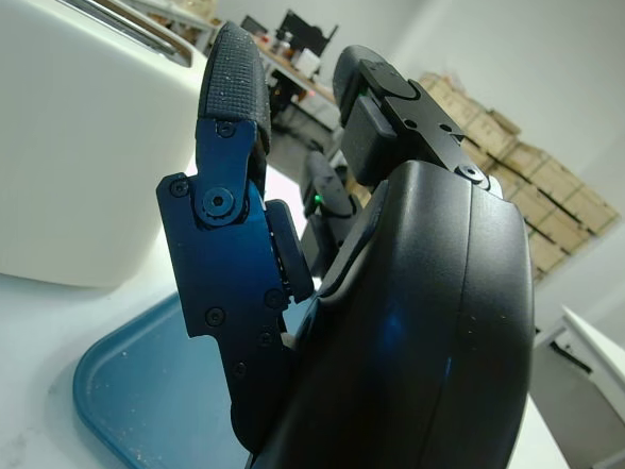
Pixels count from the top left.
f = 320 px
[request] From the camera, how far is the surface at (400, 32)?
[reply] 3232 mm.
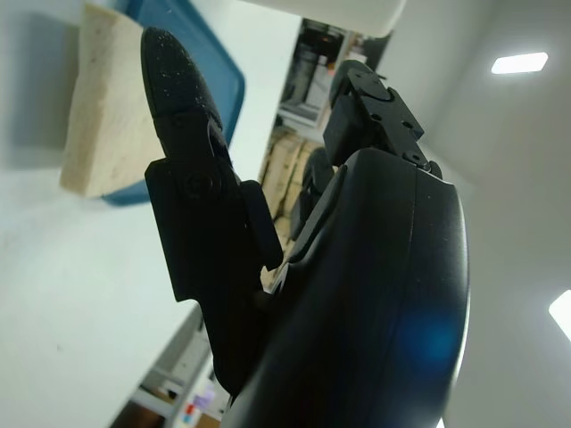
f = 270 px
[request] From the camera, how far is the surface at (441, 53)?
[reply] 3817 mm.
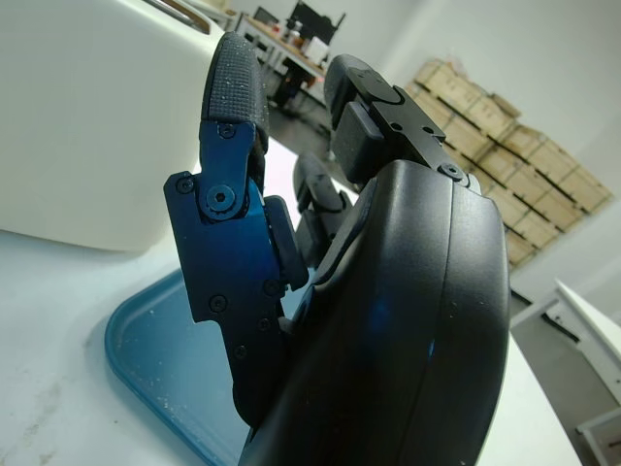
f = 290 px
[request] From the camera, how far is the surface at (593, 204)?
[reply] 2649 mm.
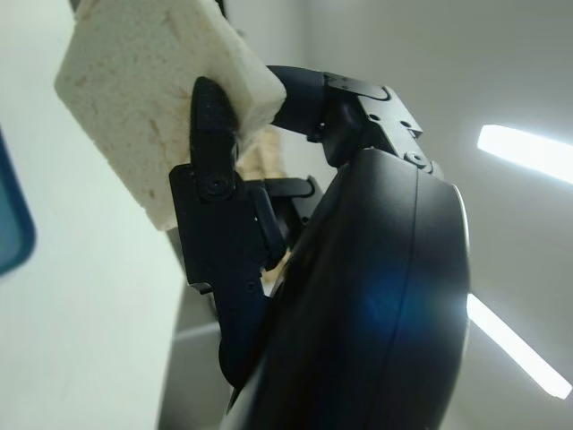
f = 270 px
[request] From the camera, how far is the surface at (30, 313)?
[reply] 256 mm.
